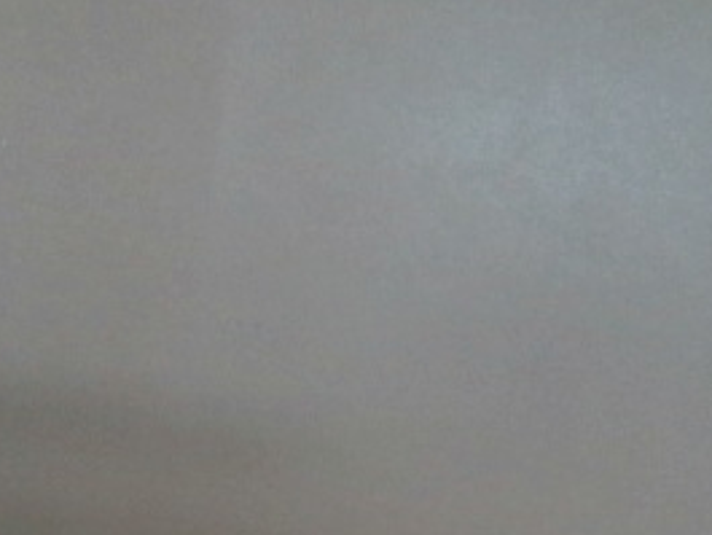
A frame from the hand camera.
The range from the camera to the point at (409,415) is 65.8 cm.
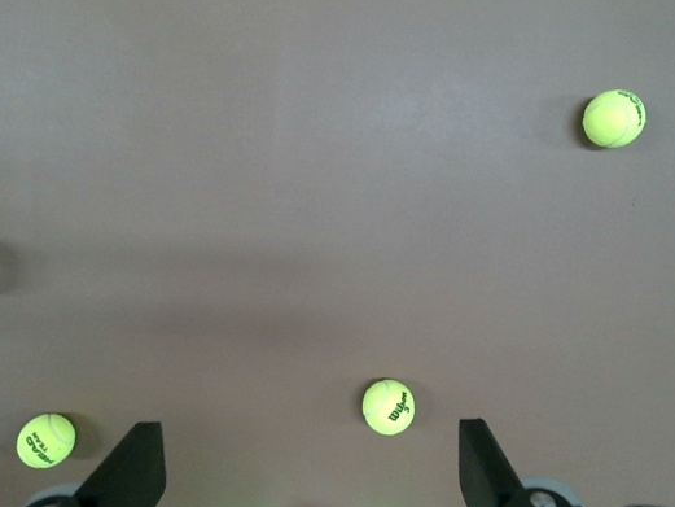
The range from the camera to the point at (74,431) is 70.4 cm.
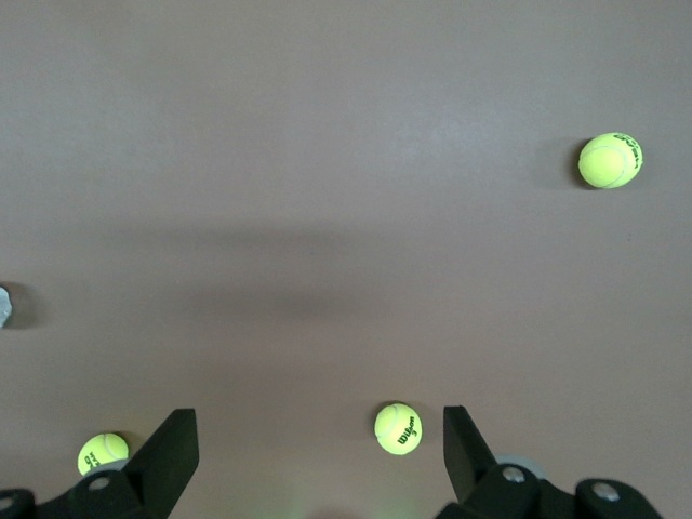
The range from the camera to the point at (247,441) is 66.8 cm.
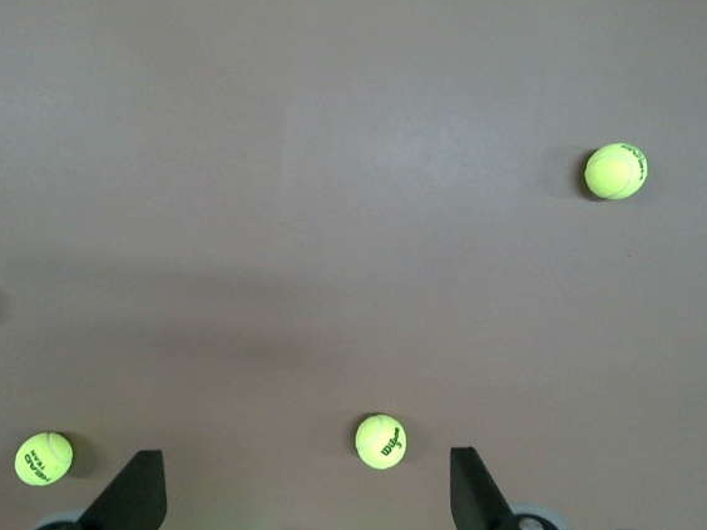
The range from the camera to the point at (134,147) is 62.2 cm.
